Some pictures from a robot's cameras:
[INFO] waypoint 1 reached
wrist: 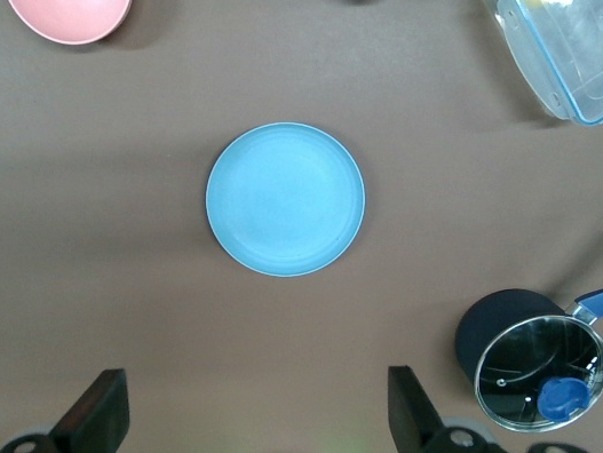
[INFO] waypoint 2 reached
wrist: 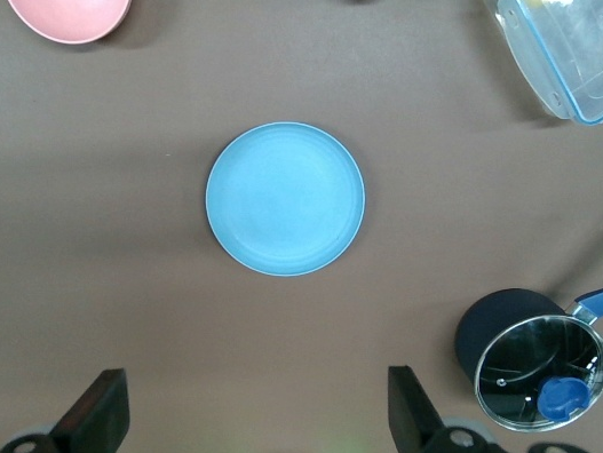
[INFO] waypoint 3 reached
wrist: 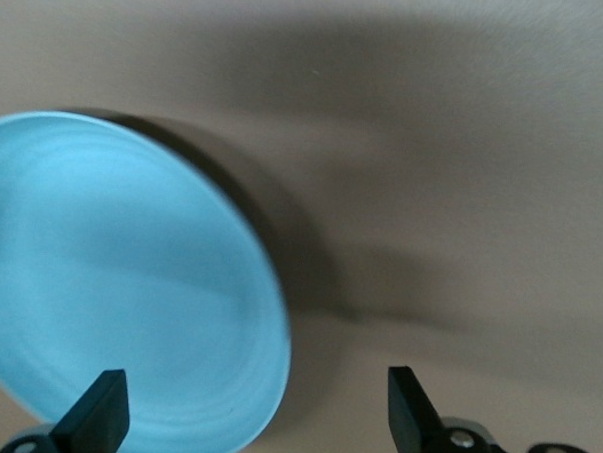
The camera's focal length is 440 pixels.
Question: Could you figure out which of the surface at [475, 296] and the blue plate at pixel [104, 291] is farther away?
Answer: The blue plate at pixel [104, 291].

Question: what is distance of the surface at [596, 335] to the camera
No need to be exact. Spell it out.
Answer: Nineteen centimetres.

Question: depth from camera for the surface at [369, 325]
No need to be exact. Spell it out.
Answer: Twenty-two centimetres.

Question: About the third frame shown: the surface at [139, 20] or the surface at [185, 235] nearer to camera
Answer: The surface at [139, 20].

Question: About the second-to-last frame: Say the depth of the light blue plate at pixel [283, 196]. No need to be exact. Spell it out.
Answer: Fifty-eight centimetres.

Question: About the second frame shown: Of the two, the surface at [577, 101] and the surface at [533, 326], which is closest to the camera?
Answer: The surface at [577, 101].

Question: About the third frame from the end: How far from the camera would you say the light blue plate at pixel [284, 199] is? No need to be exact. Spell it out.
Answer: Fifty-eight centimetres.

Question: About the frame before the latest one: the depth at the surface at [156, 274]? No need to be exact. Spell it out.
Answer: Sixty centimetres.

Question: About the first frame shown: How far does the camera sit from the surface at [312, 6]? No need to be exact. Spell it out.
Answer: Fifty-two centimetres.

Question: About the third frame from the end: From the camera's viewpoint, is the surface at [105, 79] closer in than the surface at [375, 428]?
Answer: Yes.

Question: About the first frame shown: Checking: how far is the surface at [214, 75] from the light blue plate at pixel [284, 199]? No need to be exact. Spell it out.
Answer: Eighteen centimetres.

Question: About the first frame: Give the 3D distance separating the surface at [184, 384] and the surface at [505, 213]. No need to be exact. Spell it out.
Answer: Fifty-one centimetres.

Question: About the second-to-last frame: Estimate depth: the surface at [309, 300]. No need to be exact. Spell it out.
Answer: Sixty-two centimetres.

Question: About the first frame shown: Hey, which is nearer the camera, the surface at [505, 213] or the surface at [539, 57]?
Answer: The surface at [539, 57].

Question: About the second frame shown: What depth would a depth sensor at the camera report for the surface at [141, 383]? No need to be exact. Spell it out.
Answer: Sixty-five centimetres.

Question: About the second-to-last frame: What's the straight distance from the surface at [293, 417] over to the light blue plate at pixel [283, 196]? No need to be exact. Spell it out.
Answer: Thirty-four centimetres.

